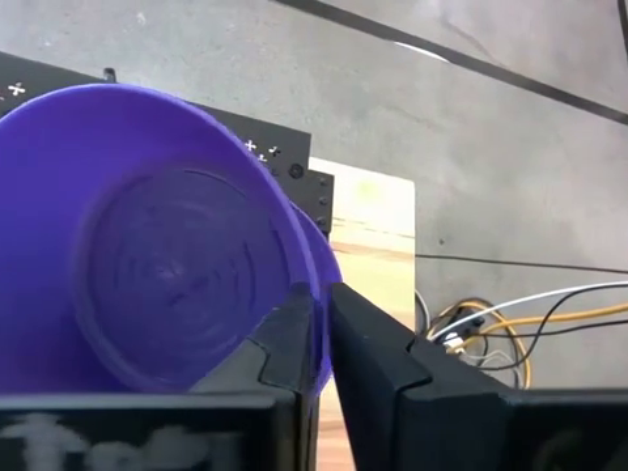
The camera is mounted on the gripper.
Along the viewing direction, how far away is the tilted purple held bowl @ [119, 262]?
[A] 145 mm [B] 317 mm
[A] 145 mm
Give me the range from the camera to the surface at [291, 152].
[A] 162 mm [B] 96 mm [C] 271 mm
[C] 271 mm
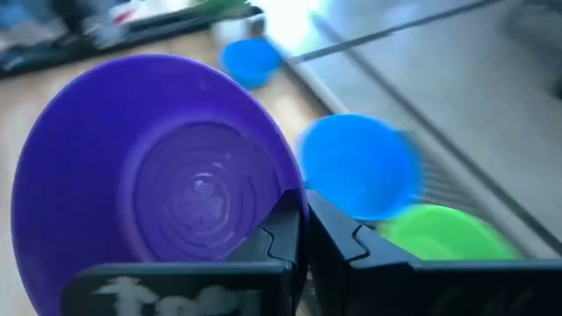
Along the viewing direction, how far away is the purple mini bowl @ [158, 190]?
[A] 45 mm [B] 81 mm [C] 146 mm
[C] 146 mm
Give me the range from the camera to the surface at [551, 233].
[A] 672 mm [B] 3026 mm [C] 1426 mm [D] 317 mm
[C] 1426 mm
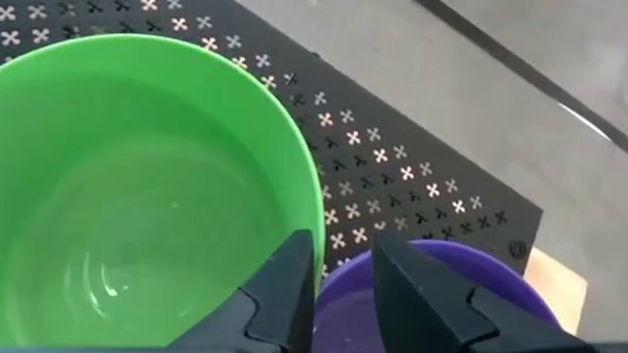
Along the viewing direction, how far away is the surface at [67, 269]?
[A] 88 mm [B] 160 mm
[B] 160 mm
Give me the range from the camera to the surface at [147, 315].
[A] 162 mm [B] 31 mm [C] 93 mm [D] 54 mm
[A] 162 mm
